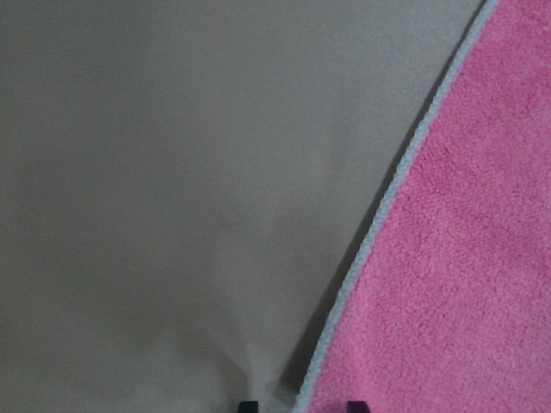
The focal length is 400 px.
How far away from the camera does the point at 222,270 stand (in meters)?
0.16

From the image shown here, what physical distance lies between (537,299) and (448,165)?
0.08m

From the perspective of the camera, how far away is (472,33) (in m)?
0.18

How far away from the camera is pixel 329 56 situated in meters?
0.17

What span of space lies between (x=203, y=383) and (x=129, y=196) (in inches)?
3.13

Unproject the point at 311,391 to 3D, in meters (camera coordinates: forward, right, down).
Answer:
(0.164, 0.015, 0.075)

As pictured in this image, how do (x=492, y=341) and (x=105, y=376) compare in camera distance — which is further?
(x=492, y=341)

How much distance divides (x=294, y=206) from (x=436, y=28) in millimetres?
103

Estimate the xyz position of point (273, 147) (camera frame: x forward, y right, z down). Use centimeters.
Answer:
(16.4, -0.1, -2.5)

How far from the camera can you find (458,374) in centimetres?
17.6

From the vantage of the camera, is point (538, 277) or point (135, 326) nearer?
point (135, 326)

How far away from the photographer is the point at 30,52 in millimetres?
143

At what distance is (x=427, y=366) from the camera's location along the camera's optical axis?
0.17 metres

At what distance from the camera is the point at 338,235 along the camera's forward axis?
0.17 metres

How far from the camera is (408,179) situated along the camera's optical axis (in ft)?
0.57

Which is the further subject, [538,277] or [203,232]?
[538,277]

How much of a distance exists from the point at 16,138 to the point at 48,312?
0.211ft

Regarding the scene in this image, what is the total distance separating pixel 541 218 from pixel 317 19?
0.14 m

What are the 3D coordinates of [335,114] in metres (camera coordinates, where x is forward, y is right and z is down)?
(0.169, 0.025, -0.040)

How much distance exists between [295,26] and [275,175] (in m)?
0.06

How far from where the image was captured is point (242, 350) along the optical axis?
163mm
